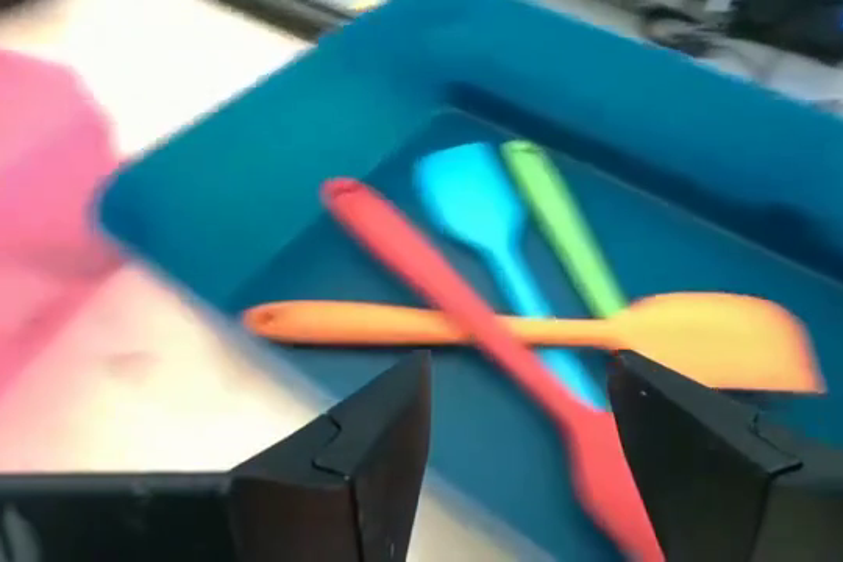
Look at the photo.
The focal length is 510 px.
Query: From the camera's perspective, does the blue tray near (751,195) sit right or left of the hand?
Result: right
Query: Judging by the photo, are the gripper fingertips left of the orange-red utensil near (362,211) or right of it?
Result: right
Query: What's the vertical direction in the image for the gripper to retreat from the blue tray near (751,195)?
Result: down
